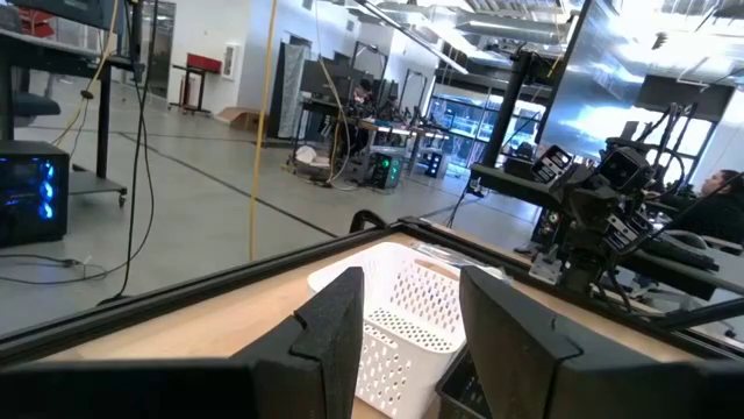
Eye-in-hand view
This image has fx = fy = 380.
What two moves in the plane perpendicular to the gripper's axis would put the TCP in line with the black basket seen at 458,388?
right by 2.5 in, down by 8.1 in

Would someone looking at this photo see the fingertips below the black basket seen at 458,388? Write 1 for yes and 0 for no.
0

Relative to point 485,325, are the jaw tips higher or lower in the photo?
higher

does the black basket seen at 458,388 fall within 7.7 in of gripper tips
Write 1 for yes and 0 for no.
0

